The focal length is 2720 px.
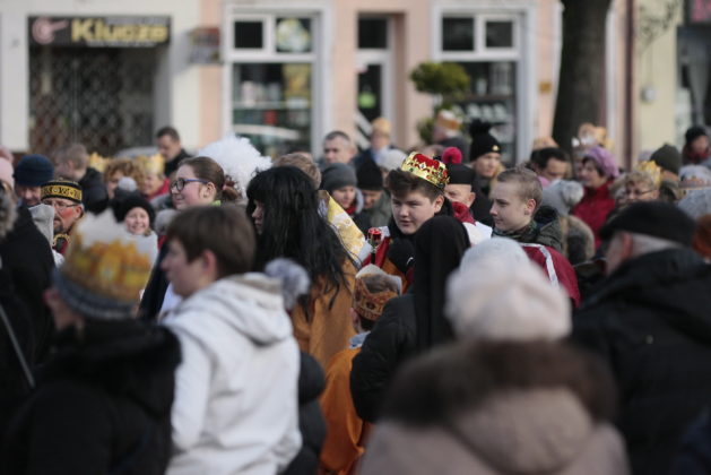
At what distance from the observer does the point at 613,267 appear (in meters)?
8.74

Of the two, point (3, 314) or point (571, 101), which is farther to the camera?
point (571, 101)

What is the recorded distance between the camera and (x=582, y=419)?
6398 mm

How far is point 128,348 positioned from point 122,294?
8.5 inches

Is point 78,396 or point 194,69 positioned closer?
point 78,396

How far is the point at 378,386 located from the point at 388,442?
454 cm

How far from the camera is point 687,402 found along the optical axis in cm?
814

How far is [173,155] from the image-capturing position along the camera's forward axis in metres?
29.5

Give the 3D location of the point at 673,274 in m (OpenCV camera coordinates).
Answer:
(0.98, 0.11, 8.37)

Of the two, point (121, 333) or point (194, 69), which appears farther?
point (194, 69)

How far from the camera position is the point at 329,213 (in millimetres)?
14867

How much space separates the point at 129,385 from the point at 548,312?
1.30 metres

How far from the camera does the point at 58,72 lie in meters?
41.4

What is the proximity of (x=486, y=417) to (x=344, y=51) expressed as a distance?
122 feet

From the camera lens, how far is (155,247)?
14711 millimetres

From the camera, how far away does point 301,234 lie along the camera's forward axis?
12437 millimetres

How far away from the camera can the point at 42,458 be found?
278 inches

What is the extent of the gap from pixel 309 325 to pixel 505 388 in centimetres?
624

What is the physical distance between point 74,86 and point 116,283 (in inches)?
1359

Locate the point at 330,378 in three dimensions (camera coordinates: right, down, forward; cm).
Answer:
(-11, 62, 1201)

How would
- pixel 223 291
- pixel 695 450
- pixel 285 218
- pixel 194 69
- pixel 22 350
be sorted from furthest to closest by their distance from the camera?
pixel 194 69 → pixel 285 218 → pixel 22 350 → pixel 223 291 → pixel 695 450

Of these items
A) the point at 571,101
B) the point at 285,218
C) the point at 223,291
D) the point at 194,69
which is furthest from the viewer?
the point at 194,69

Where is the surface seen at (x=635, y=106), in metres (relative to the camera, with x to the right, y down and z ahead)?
(4.70, -2.19, 45.66)
